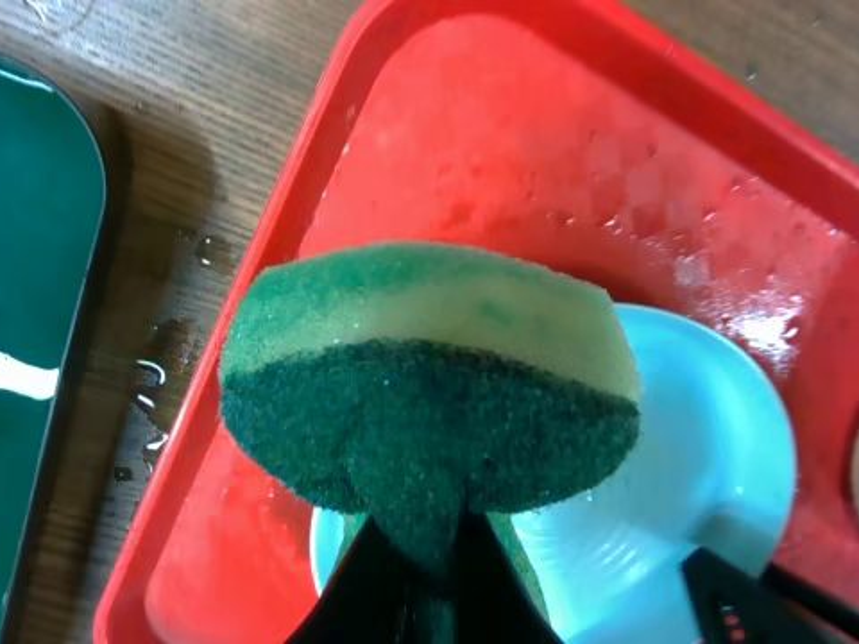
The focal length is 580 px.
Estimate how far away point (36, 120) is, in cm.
16.2
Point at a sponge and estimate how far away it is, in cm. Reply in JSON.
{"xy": [426, 369], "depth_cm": 7.4}
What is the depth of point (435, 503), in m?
0.077
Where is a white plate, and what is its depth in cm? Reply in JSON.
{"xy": [698, 491], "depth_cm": 24.0}
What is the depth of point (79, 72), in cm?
16.3
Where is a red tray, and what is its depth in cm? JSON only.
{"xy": [523, 131], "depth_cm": 18.3}
